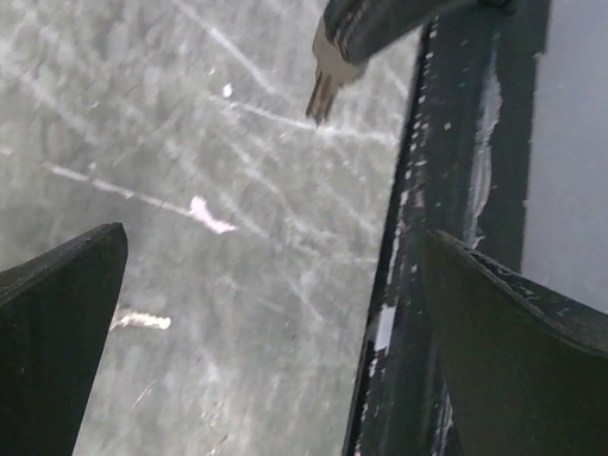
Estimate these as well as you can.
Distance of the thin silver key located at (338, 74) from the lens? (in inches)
5.7
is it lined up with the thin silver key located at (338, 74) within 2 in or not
Yes
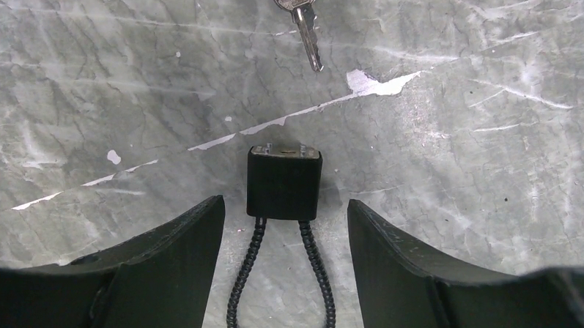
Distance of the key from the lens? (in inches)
5.5
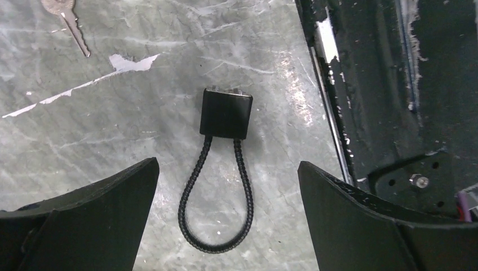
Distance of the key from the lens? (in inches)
6.1
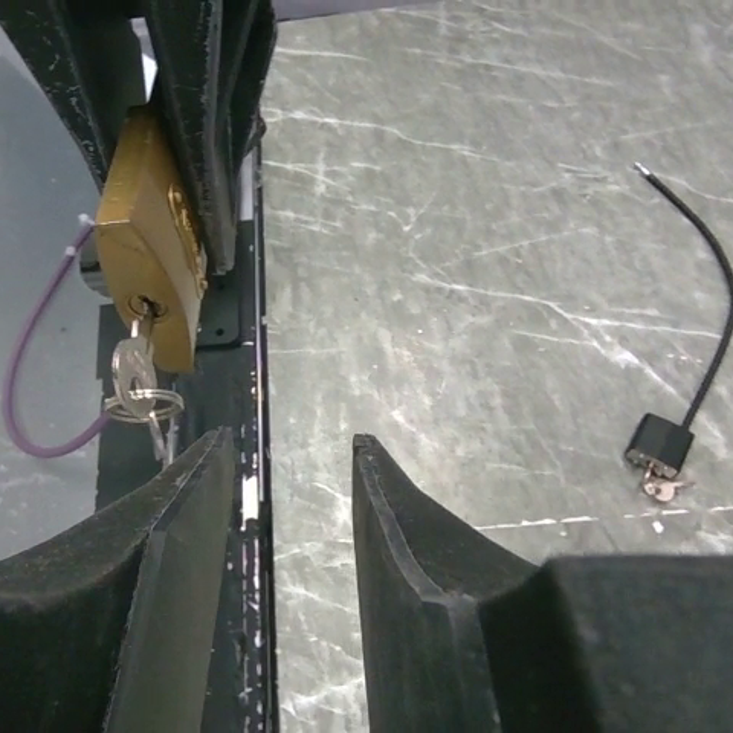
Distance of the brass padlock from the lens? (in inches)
5.8
